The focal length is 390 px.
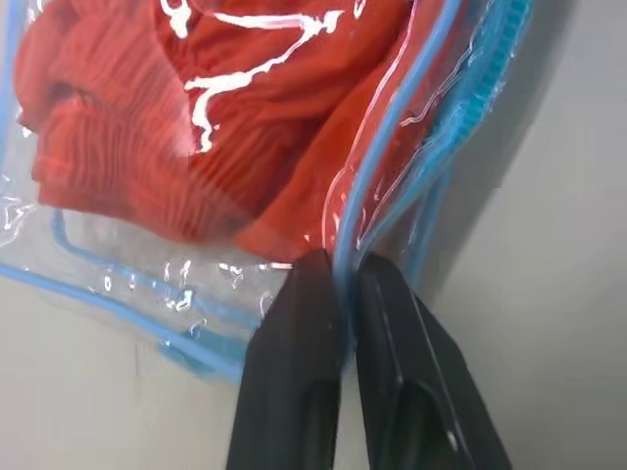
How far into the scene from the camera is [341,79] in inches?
3.90

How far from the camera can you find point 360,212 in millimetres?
85

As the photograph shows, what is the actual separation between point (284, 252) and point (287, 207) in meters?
0.013

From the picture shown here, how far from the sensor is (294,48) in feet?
0.337

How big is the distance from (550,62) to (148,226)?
0.431 ft

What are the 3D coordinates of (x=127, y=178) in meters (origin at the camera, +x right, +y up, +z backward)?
(-0.061, 0.019, -0.126)

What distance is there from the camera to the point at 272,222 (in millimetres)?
110

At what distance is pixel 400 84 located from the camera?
0.282 ft

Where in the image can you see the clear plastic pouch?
[119,283]

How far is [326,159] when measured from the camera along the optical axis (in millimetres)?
100

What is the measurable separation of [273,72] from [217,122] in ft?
0.070

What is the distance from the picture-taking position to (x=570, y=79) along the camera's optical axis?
103mm

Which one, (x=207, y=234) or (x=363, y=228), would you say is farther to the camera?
(x=207, y=234)

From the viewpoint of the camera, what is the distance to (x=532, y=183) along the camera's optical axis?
108mm

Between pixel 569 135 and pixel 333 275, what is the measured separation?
0.078 metres

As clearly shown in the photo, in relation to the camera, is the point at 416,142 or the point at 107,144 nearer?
the point at 416,142

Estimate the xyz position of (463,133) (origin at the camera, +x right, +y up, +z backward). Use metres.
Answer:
(0.036, 0.025, -0.093)

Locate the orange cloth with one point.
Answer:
[176,126]
